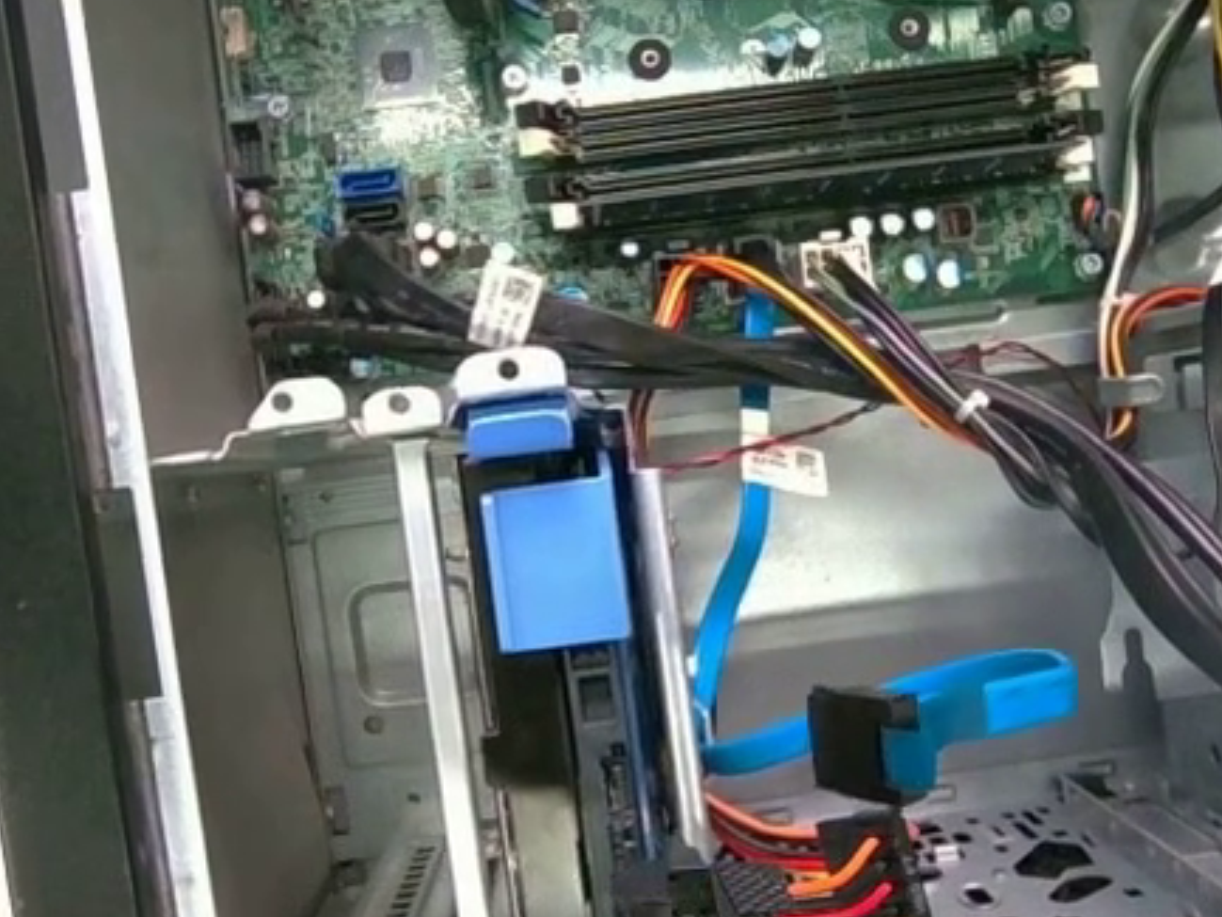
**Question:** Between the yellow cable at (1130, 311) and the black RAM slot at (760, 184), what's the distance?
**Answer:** 10.9cm

